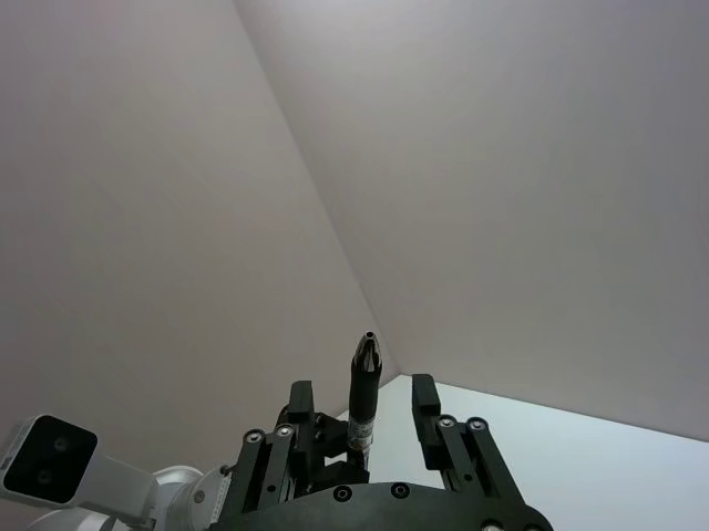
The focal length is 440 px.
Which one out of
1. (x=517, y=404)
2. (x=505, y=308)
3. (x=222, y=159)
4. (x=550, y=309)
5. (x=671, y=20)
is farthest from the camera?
(x=222, y=159)

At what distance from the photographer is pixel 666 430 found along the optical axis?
51.2 cm

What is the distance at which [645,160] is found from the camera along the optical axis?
409 millimetres

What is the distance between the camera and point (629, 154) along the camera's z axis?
0.417 meters

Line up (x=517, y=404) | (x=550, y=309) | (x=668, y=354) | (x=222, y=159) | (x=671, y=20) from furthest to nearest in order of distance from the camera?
(x=222, y=159), (x=517, y=404), (x=550, y=309), (x=668, y=354), (x=671, y=20)

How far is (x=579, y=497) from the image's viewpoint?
19.12 inches

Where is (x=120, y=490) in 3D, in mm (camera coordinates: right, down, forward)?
(-166, 161, 309)

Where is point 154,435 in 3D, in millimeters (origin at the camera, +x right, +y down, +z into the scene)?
(-321, 274, 700)

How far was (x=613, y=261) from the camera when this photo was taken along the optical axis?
478 mm

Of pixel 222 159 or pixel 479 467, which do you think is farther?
pixel 222 159

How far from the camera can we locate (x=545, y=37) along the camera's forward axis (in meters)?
0.431

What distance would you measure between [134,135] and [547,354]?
710 mm

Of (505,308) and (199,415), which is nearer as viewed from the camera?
(505,308)

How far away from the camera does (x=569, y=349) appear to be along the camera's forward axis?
1.898ft

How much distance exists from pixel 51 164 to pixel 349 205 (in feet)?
1.607

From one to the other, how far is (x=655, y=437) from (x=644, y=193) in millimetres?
305

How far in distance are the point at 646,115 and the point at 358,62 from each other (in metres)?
0.403

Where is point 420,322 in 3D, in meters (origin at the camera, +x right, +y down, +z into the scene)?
(0.130, 0.109, 0.842)

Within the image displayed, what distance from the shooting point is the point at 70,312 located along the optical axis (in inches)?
25.14

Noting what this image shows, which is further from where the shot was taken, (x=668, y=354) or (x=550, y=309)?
(x=550, y=309)

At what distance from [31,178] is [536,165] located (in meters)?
0.685

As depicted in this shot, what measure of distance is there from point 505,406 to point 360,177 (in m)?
0.462

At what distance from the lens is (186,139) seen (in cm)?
73.3
